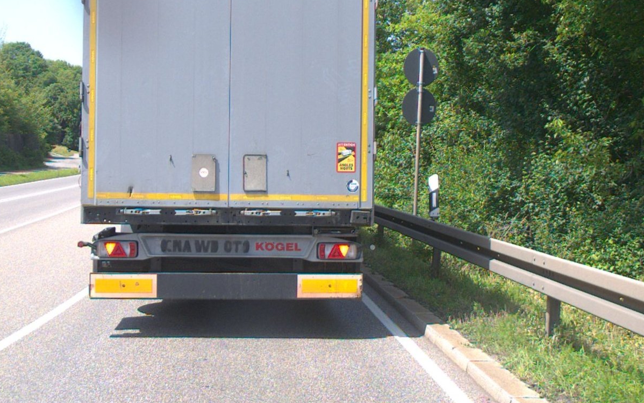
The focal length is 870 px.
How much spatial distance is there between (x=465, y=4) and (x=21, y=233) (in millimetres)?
9863

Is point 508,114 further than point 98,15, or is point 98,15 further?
point 508,114

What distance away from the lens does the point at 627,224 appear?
463 inches

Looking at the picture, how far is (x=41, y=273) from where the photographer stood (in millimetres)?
11590

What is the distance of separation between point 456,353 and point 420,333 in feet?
3.40

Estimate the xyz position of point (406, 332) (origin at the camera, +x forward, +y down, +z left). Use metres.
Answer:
(8.01, 1.14, -0.76)

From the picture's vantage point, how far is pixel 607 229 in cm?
1184

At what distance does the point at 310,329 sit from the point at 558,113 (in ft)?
24.8

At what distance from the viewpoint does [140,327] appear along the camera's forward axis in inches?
310

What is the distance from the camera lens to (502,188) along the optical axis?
1550 centimetres

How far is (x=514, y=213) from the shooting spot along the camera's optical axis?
16476 mm

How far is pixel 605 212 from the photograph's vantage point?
13388 millimetres

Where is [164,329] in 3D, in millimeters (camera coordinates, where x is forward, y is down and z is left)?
(7913, 1113, 1438)

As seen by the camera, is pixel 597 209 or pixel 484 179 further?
pixel 484 179

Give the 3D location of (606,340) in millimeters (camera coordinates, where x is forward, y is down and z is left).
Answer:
(7646, 1128, -2429)

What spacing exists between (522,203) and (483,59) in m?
2.99

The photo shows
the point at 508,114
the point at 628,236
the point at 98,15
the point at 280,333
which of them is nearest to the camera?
the point at 98,15

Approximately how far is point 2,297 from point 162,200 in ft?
10.3

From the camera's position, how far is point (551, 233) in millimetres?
12808

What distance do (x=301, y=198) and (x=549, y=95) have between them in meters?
8.45

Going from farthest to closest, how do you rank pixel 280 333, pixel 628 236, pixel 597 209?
pixel 597 209 → pixel 628 236 → pixel 280 333

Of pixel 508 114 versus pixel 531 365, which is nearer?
pixel 531 365

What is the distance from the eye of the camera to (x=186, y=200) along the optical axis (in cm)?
745
